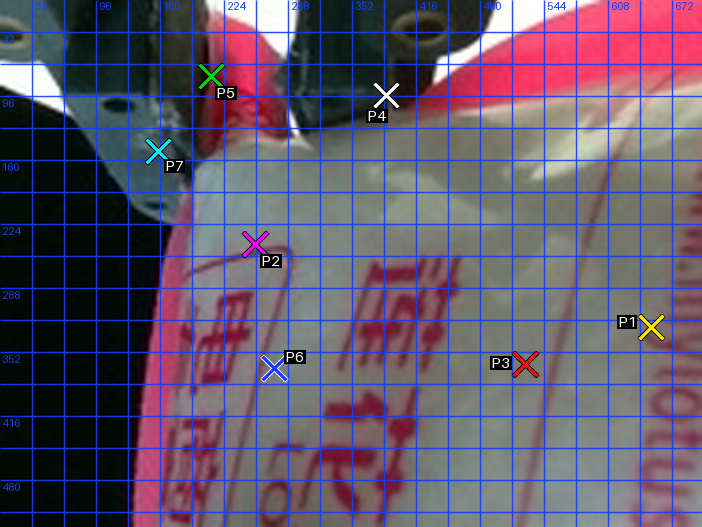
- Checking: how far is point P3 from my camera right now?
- 2 inches
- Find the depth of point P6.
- 3 inches
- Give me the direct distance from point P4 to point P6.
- 1 inch
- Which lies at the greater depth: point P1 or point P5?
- Point P5
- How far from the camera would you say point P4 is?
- 3 inches
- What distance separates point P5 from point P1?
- 2 inches
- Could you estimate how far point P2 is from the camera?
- 3 inches
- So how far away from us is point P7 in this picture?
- 3 inches
